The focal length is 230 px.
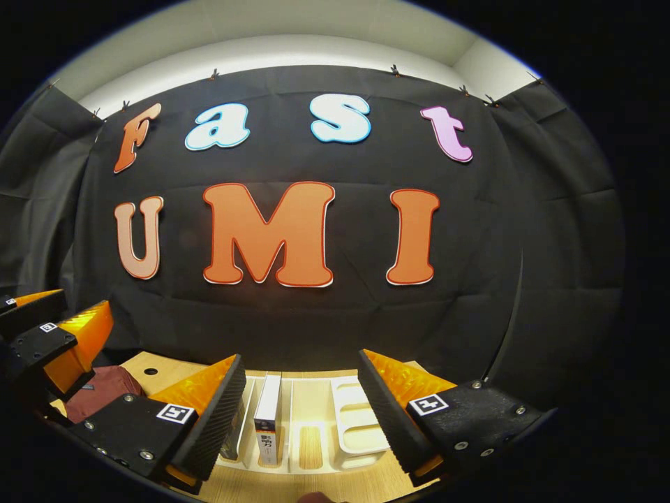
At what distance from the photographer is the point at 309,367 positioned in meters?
0.686

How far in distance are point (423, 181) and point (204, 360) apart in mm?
998

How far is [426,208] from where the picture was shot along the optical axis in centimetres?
59.8

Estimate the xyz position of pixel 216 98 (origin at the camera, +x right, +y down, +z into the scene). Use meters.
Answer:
(-0.373, -0.620, 0.520)

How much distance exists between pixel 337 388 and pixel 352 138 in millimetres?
716

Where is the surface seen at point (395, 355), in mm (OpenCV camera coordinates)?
(241, 427, 723)

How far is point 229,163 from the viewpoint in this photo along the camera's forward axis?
1.758 feet

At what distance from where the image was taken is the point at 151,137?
1.581ft

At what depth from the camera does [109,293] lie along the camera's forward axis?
20.64 inches

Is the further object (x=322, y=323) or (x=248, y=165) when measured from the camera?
(x=322, y=323)

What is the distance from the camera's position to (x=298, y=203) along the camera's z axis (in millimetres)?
552

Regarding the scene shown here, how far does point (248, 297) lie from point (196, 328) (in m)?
0.247

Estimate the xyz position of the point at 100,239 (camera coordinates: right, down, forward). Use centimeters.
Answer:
(-88.0, -6.5, 49.2)

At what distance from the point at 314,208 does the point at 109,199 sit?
0.775m

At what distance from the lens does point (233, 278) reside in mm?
560

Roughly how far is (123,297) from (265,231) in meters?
0.659

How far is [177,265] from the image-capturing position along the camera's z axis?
21.19 inches

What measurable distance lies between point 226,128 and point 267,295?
59.6 cm

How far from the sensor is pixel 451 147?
0.611 metres
